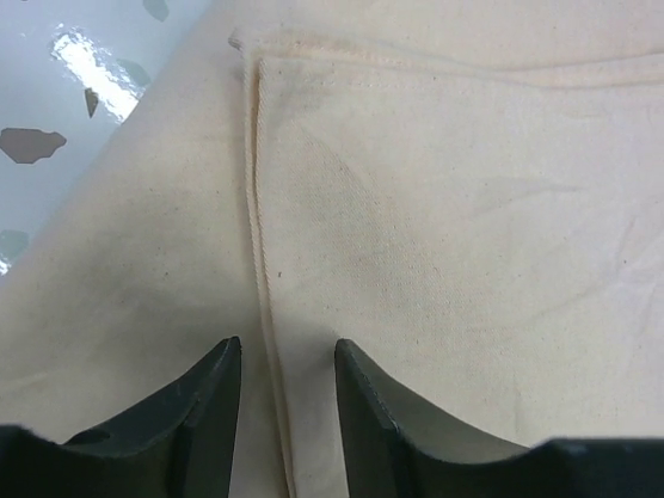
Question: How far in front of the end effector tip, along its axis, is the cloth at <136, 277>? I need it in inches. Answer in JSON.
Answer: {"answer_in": 0.6}

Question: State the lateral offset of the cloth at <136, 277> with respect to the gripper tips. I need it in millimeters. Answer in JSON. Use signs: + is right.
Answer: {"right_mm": -47}

